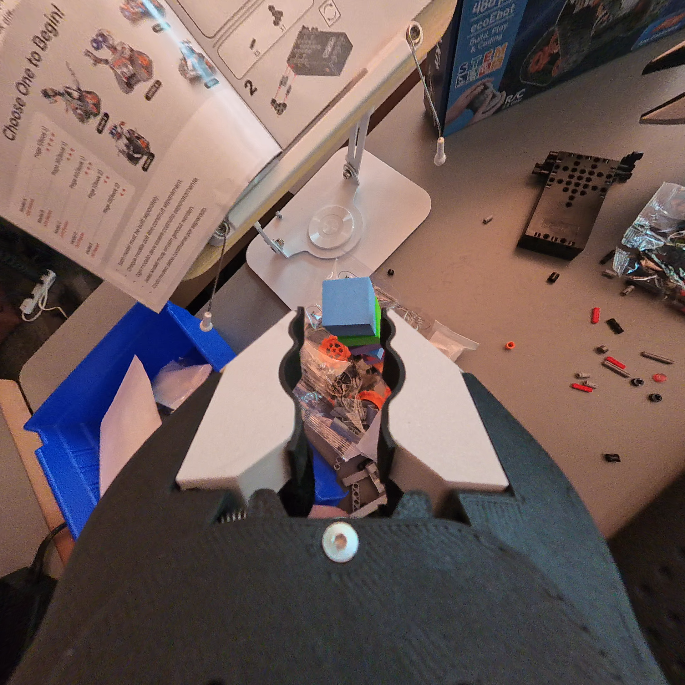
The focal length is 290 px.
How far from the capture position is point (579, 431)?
0.918 feet

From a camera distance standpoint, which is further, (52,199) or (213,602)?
(52,199)

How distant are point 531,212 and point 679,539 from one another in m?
0.33

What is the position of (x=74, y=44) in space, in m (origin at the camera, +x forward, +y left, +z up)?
(0.148, 0.139, 0.154)

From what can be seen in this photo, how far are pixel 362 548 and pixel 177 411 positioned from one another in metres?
0.06

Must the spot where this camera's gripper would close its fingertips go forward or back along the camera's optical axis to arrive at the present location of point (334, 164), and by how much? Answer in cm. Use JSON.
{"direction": "forward", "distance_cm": 25.1}

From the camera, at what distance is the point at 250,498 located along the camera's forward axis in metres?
0.06

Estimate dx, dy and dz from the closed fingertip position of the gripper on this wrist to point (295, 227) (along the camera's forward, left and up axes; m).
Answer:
(0.246, 0.065, 0.144)

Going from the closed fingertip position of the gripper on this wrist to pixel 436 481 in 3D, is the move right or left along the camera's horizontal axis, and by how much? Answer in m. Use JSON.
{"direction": "right", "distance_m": 0.020}

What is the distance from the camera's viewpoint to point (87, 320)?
465 mm

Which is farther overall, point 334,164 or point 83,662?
point 334,164

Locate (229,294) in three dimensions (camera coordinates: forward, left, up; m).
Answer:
(0.410, 0.162, 0.068)

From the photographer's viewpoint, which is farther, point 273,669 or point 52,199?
point 52,199

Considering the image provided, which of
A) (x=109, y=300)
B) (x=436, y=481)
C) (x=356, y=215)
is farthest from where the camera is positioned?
(x=109, y=300)

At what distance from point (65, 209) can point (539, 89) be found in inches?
19.62

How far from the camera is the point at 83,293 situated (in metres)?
1.50

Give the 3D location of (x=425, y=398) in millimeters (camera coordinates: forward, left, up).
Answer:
(83, -24, -16)

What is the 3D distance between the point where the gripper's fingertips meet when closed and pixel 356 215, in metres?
0.27

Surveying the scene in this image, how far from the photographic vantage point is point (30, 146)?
0.552 ft

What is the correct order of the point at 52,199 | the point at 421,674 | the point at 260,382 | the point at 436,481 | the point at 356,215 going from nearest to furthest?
the point at 421,674, the point at 436,481, the point at 260,382, the point at 52,199, the point at 356,215

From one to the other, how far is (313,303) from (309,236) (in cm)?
9.1

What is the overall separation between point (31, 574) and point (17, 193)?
0.43 meters

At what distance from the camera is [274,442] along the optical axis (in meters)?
0.07

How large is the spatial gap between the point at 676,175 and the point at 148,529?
0.51 metres

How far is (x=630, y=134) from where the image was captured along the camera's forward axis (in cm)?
32.0

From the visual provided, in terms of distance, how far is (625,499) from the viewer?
0.26 m

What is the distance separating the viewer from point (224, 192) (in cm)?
18.4
